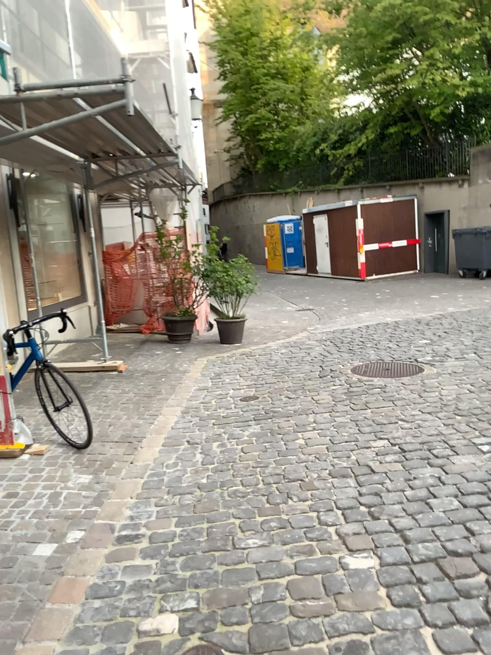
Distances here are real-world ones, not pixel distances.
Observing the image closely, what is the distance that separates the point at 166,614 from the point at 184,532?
0.59m

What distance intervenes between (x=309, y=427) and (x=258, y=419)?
45 cm

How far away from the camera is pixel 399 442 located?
3.63 m

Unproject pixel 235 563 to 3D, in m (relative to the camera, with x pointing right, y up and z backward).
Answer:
(-0.05, -1.07, -2.45)

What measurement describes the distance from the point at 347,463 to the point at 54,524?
1738 millimetres

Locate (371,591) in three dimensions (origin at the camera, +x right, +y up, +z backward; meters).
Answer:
(0.50, -1.07, -2.19)

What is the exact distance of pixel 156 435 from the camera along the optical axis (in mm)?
4094

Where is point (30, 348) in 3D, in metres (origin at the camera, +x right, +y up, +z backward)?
(-1.52, -0.16, -3.83)

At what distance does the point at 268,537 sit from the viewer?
2.63 meters

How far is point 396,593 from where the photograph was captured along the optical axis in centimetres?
216

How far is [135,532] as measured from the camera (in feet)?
9.04

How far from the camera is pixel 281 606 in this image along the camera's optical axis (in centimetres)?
214

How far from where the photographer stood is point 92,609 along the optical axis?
221 cm

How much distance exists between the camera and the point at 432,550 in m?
2.42

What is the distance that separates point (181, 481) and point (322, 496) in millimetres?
868

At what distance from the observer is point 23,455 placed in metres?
3.72
